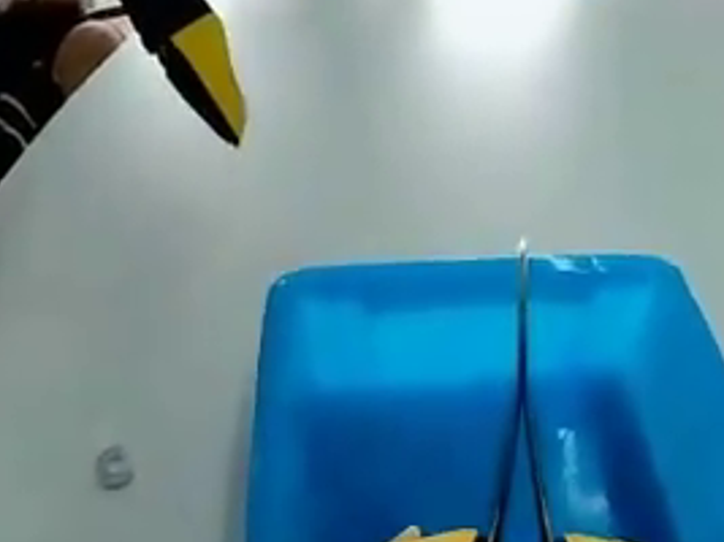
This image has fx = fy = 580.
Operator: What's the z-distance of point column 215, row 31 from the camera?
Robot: 194 mm
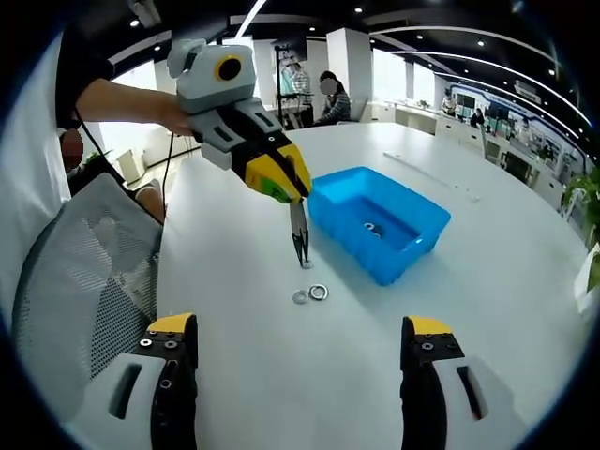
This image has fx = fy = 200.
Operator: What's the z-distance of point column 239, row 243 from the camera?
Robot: 253 mm
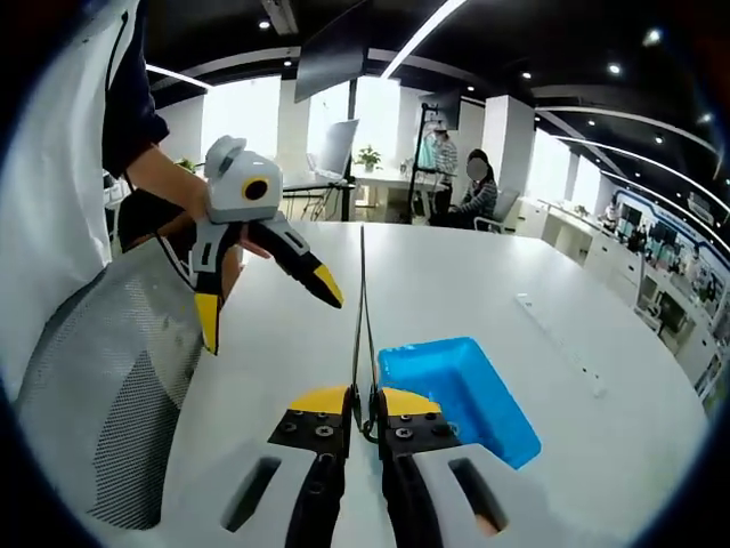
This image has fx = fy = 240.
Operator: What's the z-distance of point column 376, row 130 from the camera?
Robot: 3433 mm
